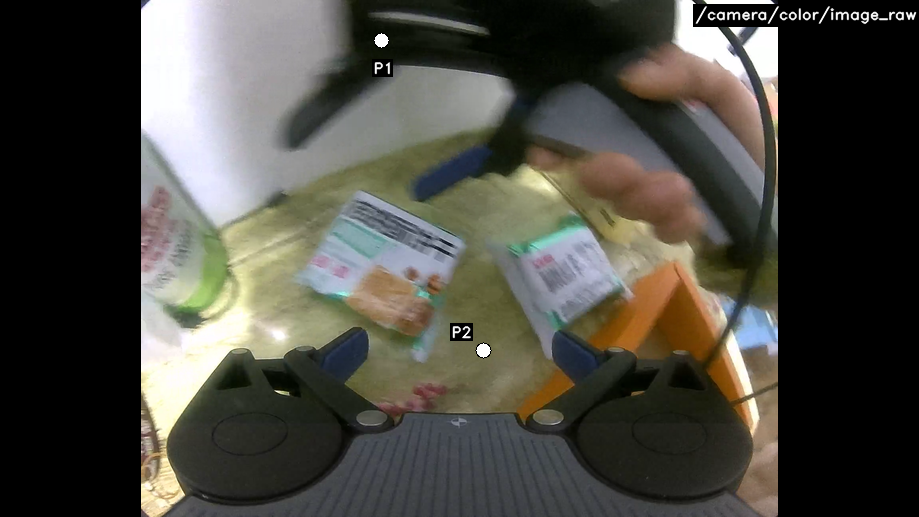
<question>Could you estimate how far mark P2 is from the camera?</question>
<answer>198 mm</answer>
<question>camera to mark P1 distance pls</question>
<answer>73 mm</answer>
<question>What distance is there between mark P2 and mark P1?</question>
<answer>186 mm</answer>
